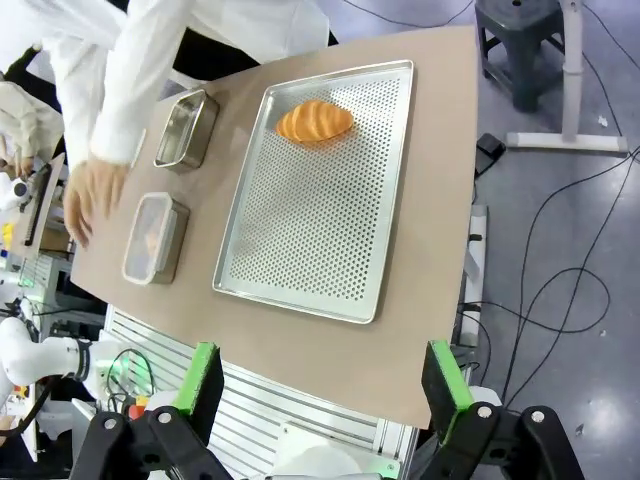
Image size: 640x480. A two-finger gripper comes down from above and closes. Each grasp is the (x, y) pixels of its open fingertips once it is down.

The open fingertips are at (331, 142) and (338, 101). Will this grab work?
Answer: Yes

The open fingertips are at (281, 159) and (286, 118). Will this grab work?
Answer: No

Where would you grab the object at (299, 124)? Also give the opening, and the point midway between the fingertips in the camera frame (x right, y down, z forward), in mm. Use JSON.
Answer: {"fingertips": [[325, 144], [331, 98]], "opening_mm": 89, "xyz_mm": [12, -201, 555]}

